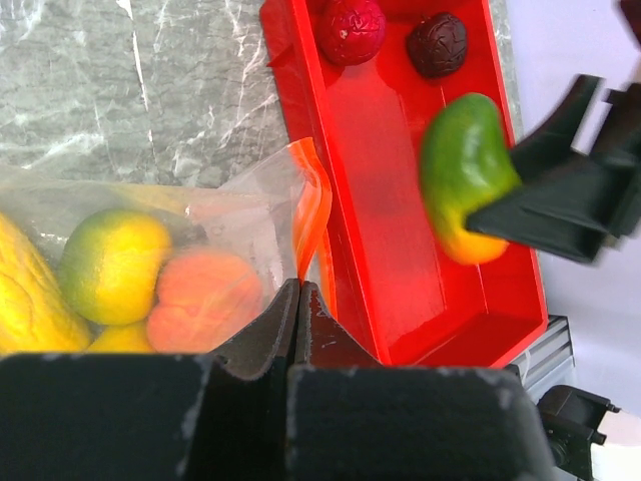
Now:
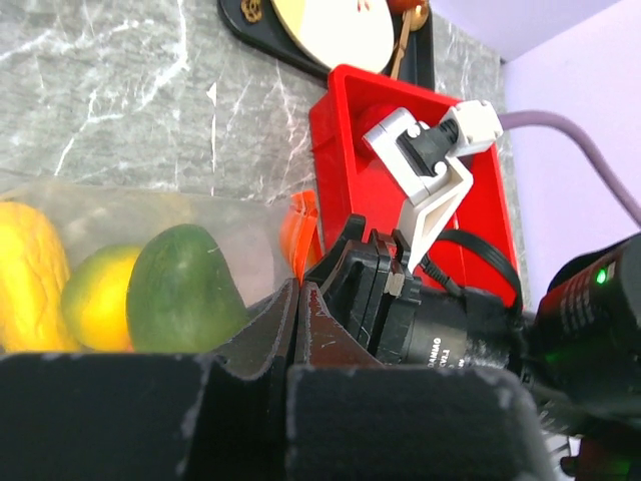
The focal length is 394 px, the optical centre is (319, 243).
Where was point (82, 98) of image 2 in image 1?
out of view
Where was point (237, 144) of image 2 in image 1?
[172, 69]
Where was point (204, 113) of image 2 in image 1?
[119, 32]
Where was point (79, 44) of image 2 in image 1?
out of view
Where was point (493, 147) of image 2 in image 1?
[489, 29]
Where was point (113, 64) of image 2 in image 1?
out of view
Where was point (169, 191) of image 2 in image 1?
[94, 144]
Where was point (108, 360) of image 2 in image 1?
on the gripper
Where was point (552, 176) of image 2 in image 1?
[557, 59]
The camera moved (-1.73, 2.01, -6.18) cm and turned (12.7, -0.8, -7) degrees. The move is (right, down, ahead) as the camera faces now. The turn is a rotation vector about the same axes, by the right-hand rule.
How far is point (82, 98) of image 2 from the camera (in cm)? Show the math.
Match in image 1: out of view, so can't triangulate
Estimated depth ≈ 32.9 cm
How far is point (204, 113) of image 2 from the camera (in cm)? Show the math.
Match in image 1: (119, 32)
Lens distortion: small
With the camera's turn undone = (119, 32) rotated by (-12.7, 0.8, 7) degrees = (163, 115)
Parallax in x = 163 − 204 = -41 px
Pixels from centre = 163 − 319 = -156 px
Depth = (focal length × move right − pixels from centre × move ahead) / parallax = (394 × (-1.73) − (-156) × (-6.18)) / (-41) = (-681.62 − 964.08) / (-41) = -1645.7 / (-41) = 40.1 cm
